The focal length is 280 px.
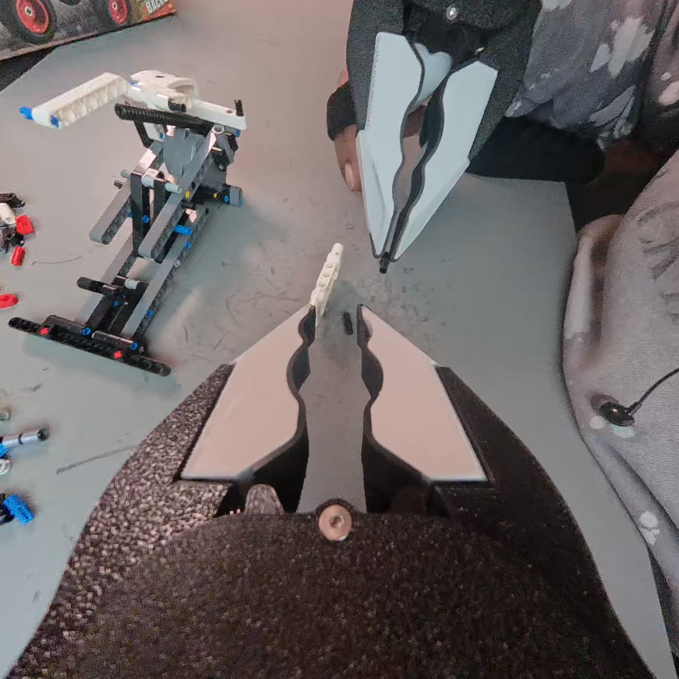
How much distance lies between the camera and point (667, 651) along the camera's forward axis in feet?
0.473

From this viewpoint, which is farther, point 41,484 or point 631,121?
point 631,121

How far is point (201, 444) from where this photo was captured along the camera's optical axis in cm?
7.0

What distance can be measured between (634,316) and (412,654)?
0.781 ft

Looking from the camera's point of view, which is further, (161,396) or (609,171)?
(609,171)

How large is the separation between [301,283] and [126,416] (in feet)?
0.466

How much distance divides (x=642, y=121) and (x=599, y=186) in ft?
0.192

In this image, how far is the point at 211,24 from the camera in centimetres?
37.5

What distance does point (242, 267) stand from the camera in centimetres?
22.2

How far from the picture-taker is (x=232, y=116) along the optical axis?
20.0 cm

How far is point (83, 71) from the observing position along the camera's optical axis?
0.309 metres

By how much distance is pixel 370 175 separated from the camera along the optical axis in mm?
156

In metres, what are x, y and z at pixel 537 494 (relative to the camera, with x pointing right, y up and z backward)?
(0.042, -0.033, -0.060)

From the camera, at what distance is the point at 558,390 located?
0.658ft

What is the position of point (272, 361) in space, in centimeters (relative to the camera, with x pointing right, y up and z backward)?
(-2.3, -0.8, -9.7)

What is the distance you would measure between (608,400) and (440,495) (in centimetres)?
18.1

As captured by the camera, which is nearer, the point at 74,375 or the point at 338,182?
the point at 74,375
